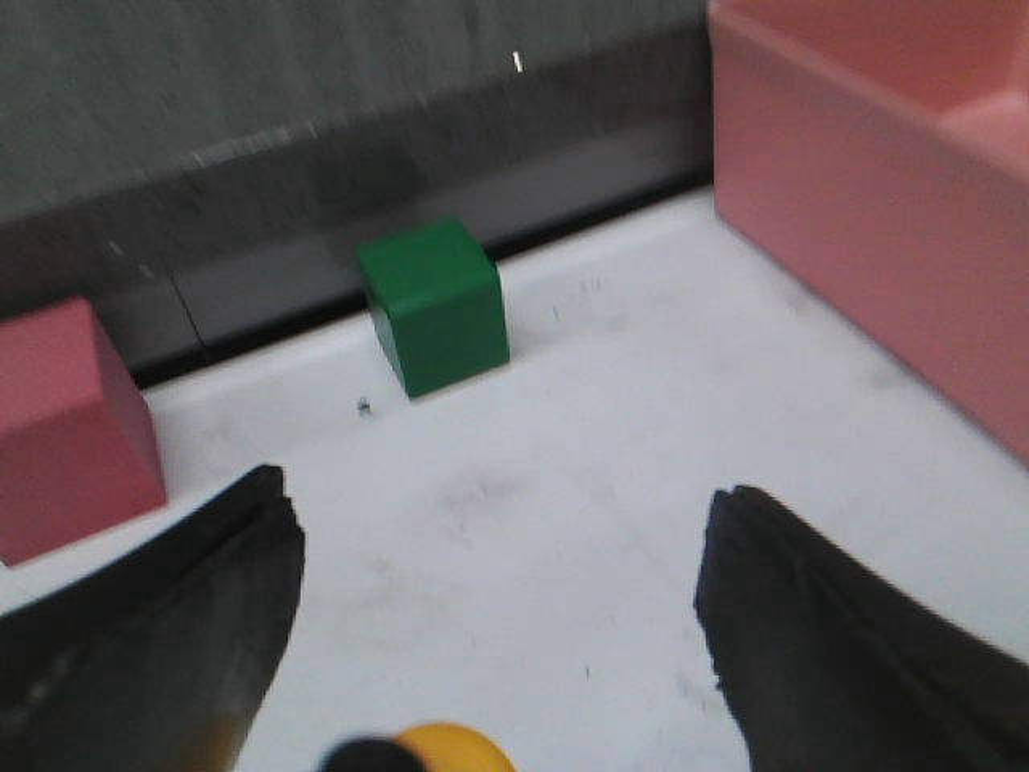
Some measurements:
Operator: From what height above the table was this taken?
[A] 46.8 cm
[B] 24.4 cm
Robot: [B] 24.4 cm
